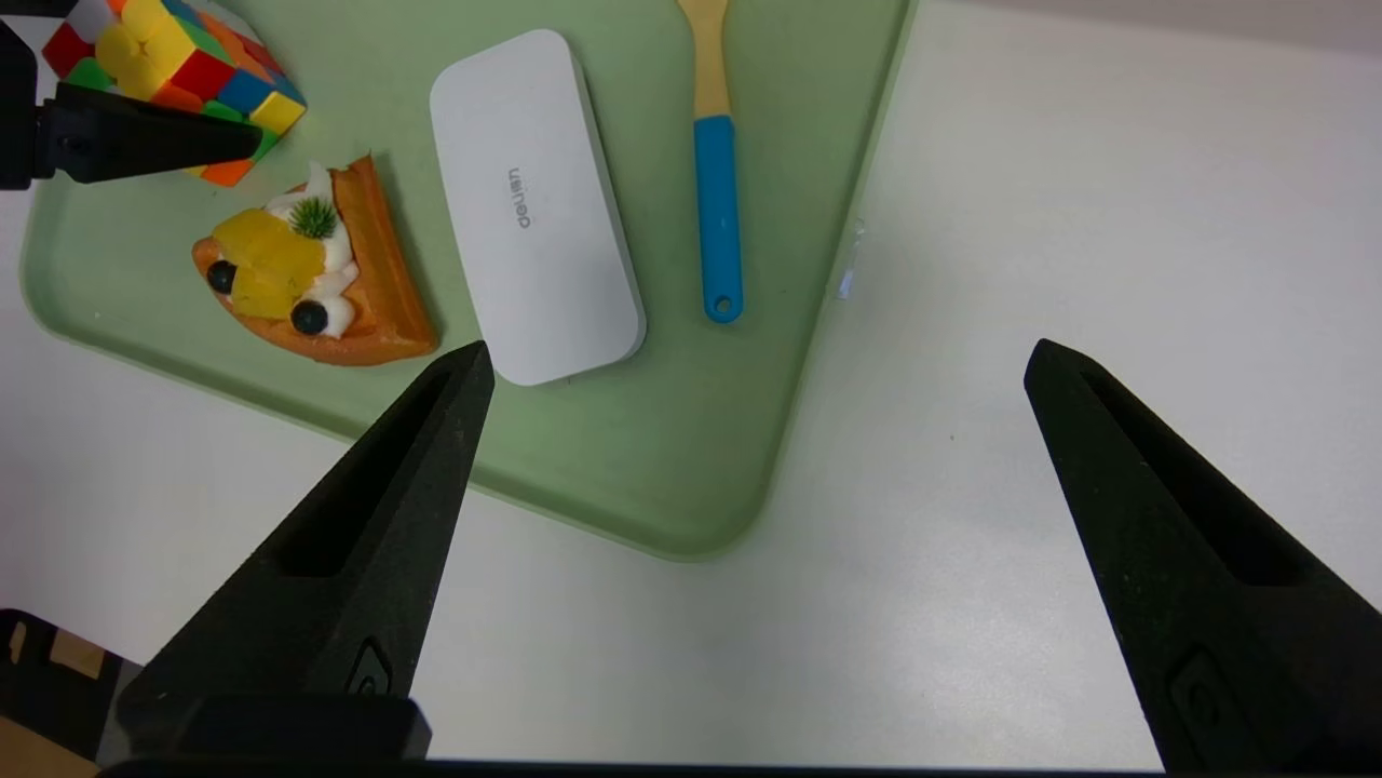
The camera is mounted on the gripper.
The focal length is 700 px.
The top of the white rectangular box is 34 millimeters above the table.
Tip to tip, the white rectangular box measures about 130 millimeters.
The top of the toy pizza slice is 60 millimeters above the table.
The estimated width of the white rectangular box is 62 millimeters.
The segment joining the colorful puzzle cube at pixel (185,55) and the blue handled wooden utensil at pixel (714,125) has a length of 202 millimeters.
